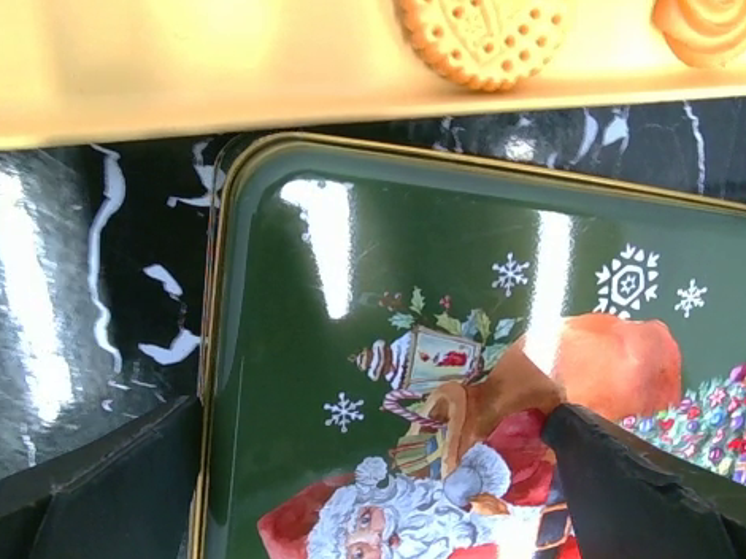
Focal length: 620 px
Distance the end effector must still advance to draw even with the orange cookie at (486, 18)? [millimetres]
85 millimetres.
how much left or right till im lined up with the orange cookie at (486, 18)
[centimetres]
2.7 centimetres to the right.
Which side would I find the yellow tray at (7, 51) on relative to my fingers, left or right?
Left.
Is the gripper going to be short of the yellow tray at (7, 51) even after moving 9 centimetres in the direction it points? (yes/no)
No.
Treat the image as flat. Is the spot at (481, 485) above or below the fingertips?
Below.
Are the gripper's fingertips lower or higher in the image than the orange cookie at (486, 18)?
Lower.
